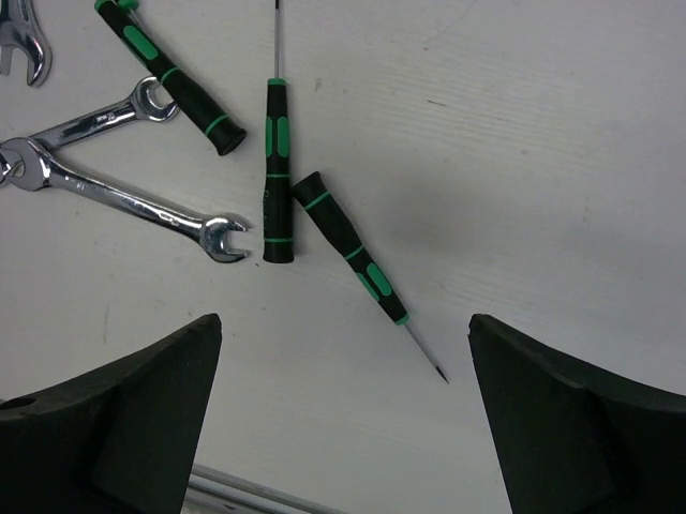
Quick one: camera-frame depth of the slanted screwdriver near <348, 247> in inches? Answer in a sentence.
In this image, the depth of the slanted screwdriver near <348, 247> is roughly 9.0 inches.

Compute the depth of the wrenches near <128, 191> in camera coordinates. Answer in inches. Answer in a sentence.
The estimated depth of the wrenches near <128, 191> from the camera is 9.9 inches.

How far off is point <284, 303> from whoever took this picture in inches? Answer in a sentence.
Point <284, 303> lies at roughly 10.0 inches from the camera.

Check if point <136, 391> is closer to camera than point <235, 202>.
Yes

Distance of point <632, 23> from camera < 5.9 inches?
No

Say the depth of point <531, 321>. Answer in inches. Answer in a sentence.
The estimated depth of point <531, 321> from the camera is 9.3 inches.

